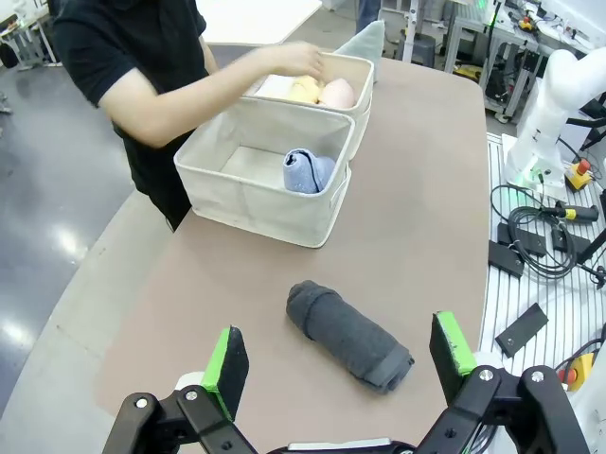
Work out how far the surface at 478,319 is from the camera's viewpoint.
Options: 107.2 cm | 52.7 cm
52.7 cm
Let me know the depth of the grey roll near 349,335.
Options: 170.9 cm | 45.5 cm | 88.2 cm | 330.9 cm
45.5 cm
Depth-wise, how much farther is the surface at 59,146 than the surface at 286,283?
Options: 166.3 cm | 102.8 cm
166.3 cm
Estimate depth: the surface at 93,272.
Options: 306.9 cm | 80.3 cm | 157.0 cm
157.0 cm
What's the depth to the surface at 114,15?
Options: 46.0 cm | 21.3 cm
46.0 cm
